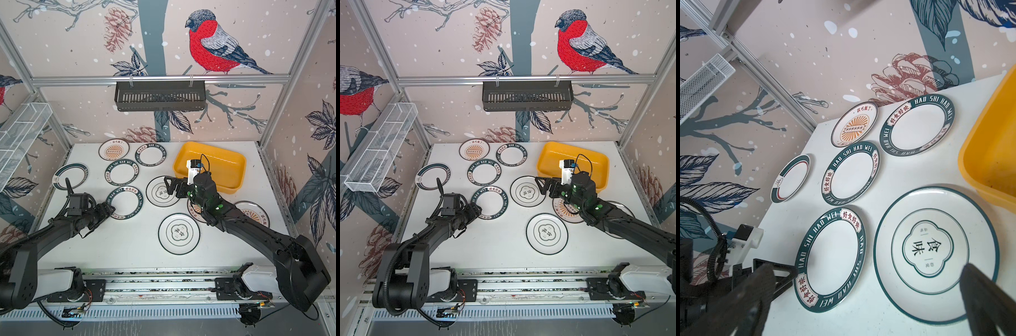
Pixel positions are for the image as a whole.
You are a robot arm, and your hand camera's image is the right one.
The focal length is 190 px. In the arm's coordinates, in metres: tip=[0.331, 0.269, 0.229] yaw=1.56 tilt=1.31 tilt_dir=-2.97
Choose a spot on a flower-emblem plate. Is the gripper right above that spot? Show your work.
Flower-emblem plate: at (935, 254)
Going straight down, the gripper lands at: (964, 325)
Offset right in the image ≈ -0.012 m
Offset up in the image ≈ 0.078 m
Image right, in the arm's axes = (cos(yaw), sin(yaw)) = (cos(1.56), sin(1.56)) = (0.011, 1.000)
Image up, in the arm's axes = (-sin(yaw), cos(yaw)) = (-1.000, 0.011)
Move = offset right × image right + offset up × image up = -0.012 × (0.011, 1.000) + 0.078 × (-1.000, 0.011) = (-0.078, -0.011) m
Target = tip + move = (0.331, 0.269) + (-0.078, -0.011) = (0.253, 0.258) m
Distance to move = √((-0.078)² + (-0.011)²) = 0.079 m
Lined up (within 0.02 m)? 0.079 ≥ 0.02, so no
